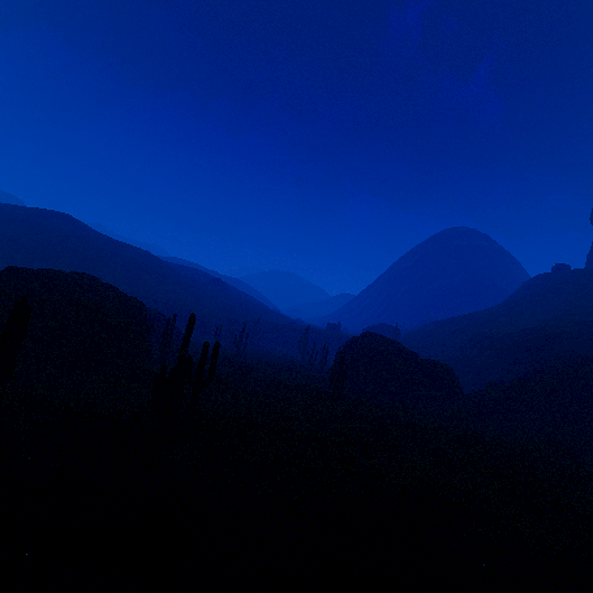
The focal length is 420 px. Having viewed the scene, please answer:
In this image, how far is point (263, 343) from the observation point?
77.8 m

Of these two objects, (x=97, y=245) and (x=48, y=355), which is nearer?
(x=48, y=355)

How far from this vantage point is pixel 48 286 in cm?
2621

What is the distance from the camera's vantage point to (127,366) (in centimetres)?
2314

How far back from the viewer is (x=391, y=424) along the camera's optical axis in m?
21.3

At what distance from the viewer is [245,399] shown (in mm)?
22533

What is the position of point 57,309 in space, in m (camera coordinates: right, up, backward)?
(-12.85, -0.61, -23.50)

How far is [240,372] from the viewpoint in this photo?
33.1 m

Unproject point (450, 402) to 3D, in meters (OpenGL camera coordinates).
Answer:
(12.19, -8.23, -33.49)

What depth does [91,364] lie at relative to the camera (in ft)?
75.0

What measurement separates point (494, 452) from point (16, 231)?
8154 cm

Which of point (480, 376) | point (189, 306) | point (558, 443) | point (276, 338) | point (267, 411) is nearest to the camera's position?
point (267, 411)

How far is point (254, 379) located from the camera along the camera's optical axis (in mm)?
30584

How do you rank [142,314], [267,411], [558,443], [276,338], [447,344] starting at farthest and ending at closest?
1. [276,338]
2. [447,344]
3. [142,314]
4. [558,443]
5. [267,411]

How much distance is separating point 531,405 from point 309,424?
20.1 m

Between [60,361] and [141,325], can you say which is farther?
[141,325]

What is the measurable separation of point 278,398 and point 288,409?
295cm

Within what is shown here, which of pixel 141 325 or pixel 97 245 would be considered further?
pixel 97 245

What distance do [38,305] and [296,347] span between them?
188ft

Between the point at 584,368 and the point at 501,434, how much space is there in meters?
15.4

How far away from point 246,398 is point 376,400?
11.6m

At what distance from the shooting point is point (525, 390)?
32.7 m

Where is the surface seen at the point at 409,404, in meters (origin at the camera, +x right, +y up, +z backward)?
(8.50, -7.94, -31.76)
